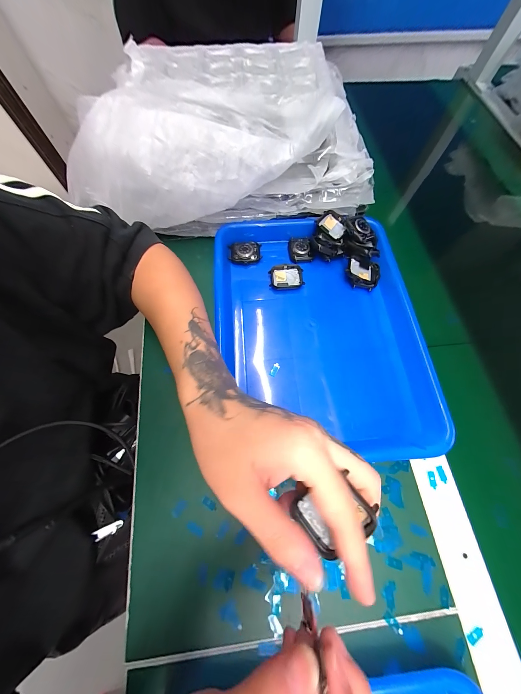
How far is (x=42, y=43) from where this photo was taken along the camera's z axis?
0.858 meters

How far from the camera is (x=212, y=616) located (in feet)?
0.716

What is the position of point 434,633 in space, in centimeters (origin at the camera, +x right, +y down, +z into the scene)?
(15.6, 25.8, 21.5)

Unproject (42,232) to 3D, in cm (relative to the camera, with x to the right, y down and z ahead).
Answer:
(-18.6, -9.8, 20.4)

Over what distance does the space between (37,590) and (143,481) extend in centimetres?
13.8

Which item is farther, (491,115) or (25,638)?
(491,115)

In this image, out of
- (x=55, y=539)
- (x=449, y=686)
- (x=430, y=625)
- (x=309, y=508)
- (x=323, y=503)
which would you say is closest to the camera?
(x=323, y=503)

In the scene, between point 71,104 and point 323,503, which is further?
point 71,104

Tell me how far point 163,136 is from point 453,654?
587mm

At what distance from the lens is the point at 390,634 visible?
0.214 m

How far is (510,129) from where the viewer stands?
514 millimetres

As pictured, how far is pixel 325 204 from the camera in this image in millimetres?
337

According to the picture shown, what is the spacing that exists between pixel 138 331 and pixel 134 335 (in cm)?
2.9

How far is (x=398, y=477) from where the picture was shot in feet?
0.854

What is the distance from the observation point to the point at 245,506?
13.3 centimetres

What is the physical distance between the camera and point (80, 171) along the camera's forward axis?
28.7 cm

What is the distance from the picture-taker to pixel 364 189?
13.23 inches

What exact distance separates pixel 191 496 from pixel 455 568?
10.56 inches

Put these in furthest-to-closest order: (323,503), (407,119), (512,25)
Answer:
1. (407,119)
2. (512,25)
3. (323,503)

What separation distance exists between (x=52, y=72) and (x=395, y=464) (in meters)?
1.650

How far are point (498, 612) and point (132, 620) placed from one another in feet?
1.105

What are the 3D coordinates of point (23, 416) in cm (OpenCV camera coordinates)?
(-24.2, 7.1, 24.5)

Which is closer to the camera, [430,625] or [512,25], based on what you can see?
[430,625]
